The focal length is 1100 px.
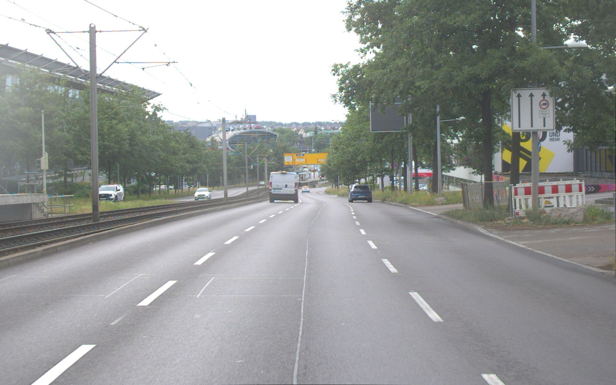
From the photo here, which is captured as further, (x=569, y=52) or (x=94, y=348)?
(x=569, y=52)

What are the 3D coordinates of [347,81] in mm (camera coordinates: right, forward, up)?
(2514, 65769, 6371)

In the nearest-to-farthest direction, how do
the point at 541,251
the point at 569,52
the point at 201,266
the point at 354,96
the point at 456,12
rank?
the point at 201,266
the point at 541,251
the point at 569,52
the point at 456,12
the point at 354,96

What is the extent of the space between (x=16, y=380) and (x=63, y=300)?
522 cm

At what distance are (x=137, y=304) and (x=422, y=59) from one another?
24.7 m

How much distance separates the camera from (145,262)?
1870 centimetres

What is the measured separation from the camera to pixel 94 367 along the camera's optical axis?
8624 millimetres

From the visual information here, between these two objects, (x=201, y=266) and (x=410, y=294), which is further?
(x=201, y=266)

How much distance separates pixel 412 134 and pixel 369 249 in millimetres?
57012

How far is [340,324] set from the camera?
1118cm

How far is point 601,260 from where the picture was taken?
2009 cm

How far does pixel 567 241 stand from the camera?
81.7 feet

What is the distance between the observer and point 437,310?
1246 cm

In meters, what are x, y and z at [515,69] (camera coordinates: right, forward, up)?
(7.13, 37.49, 4.04)

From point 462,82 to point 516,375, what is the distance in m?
24.4

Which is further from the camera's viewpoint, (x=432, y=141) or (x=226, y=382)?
(x=432, y=141)

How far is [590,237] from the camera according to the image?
82.3 feet

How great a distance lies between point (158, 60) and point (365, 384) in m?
34.7

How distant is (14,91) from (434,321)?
233 feet

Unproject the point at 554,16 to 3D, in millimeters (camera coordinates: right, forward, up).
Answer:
(7394, 32692, 5080)

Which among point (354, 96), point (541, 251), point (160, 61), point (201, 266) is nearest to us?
point (201, 266)

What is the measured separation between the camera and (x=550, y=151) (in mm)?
74655

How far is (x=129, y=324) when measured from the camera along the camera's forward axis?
1098cm
